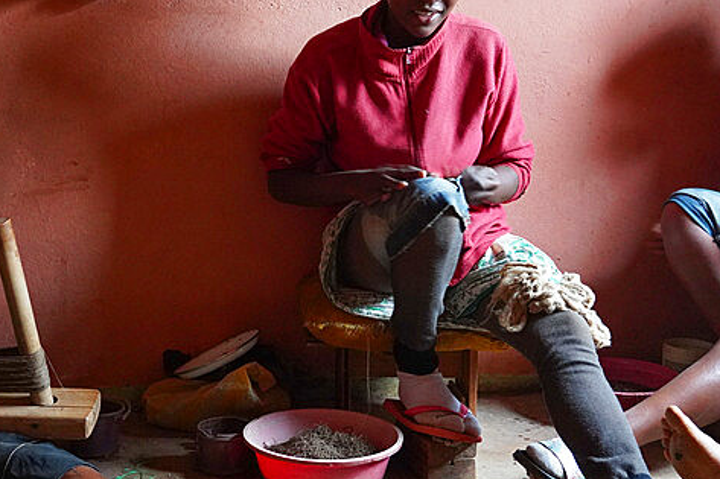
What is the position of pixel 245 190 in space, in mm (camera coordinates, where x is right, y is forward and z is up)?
(-360, 2997, 154)

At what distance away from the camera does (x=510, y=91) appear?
107 inches

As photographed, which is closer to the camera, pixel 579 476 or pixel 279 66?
pixel 579 476

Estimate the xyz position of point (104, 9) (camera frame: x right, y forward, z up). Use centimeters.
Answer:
(-76, 277, 68)

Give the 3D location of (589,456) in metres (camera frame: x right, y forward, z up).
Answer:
(0.48, 2.15, -0.46)

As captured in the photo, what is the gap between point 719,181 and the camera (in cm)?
343

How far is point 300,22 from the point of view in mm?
2956

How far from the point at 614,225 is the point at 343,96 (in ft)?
3.92

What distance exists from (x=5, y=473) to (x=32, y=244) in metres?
0.96

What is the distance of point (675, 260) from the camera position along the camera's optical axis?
113 inches

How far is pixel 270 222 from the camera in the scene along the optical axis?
9.96 ft

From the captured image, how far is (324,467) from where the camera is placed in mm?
2330

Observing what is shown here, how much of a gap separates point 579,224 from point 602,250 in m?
0.13

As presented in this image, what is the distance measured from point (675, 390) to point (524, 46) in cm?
120

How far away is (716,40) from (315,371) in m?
1.75

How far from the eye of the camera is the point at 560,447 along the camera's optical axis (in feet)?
8.03

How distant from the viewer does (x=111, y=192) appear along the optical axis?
9.45 ft

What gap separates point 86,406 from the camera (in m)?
2.05

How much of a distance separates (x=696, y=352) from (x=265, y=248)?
1.39 meters

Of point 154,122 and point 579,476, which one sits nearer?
point 579,476

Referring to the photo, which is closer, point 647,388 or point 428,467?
point 428,467
